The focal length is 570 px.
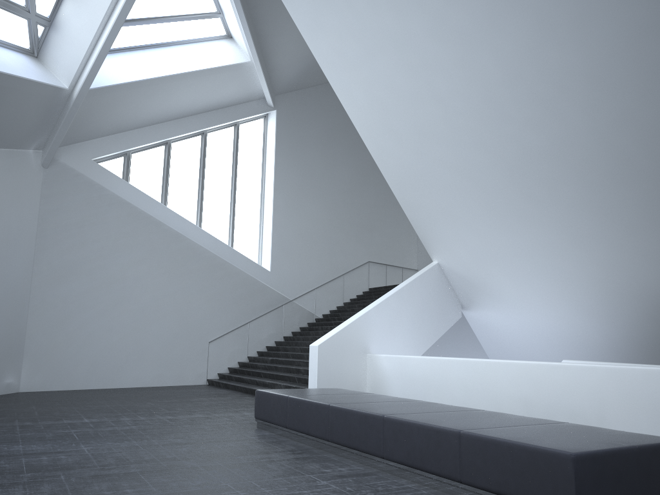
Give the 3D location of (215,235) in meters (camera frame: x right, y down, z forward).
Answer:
(-3.78, -0.39, 18.89)

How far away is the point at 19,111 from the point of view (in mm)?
12311

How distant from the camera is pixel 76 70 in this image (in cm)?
1290

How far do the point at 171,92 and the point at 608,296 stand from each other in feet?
40.6

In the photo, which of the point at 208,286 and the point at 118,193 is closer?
the point at 118,193

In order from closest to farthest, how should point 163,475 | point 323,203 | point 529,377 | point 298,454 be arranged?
point 163,475
point 298,454
point 529,377
point 323,203

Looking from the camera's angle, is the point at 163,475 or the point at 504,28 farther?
the point at 504,28

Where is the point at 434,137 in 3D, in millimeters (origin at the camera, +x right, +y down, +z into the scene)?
(2174, -2281, 11862)

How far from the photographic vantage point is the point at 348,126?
23357mm

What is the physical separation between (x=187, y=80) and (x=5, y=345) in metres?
8.37

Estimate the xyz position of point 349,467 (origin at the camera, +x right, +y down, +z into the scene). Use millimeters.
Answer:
(209, 2344, 6088)

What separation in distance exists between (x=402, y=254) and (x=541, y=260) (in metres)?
12.6

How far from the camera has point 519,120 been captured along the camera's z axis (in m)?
9.69

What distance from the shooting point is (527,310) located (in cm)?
1489

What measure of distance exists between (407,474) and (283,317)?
1444 centimetres

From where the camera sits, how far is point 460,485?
4.94 metres

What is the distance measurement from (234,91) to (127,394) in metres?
9.93

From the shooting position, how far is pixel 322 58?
41.3 ft

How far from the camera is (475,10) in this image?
8.56 meters

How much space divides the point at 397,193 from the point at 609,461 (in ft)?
37.0

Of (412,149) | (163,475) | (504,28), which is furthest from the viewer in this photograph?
(412,149)

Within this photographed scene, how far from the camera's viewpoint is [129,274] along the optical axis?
52.3ft

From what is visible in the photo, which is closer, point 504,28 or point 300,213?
point 504,28
